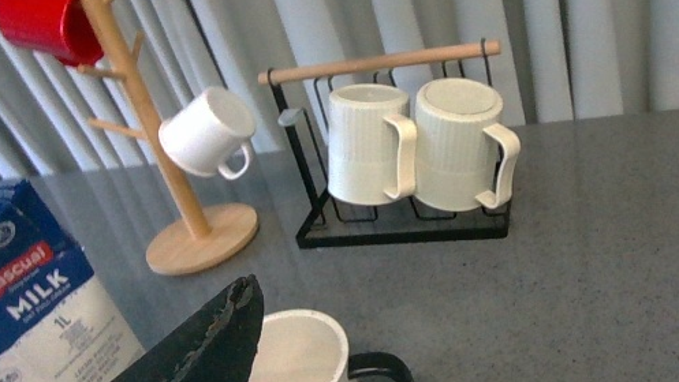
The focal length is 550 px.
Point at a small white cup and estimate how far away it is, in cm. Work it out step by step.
Pixel: (216, 127)
Opposite edges: (179, 165), (250, 112)
Apparent span = sqrt((250 - 179)^2 + (165 - 112)^2) = 89 px
Actual span ≈ 9.0 cm
Distance = focal length * actual span / apparent span = 550 * 9.0 / 89 = 55.6 cm
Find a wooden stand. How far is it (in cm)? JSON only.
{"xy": [204, 239], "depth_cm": 61.5}
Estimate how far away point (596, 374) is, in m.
0.38
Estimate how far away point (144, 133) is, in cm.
55.4
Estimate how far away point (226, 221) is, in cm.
63.9
